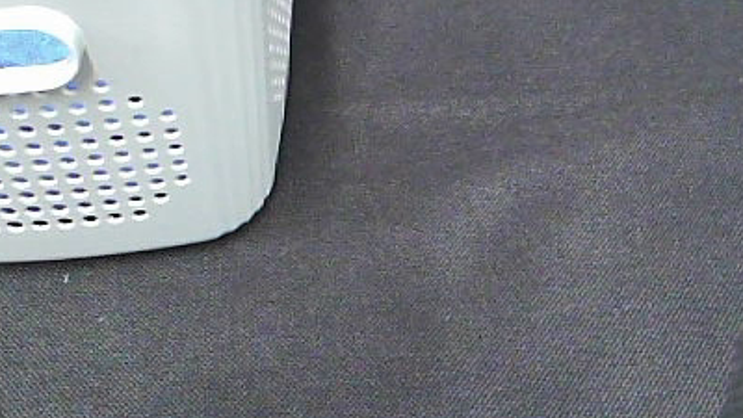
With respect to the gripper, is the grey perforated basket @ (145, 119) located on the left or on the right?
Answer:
Left.
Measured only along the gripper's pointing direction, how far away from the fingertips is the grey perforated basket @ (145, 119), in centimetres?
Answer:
22.9 centimetres.
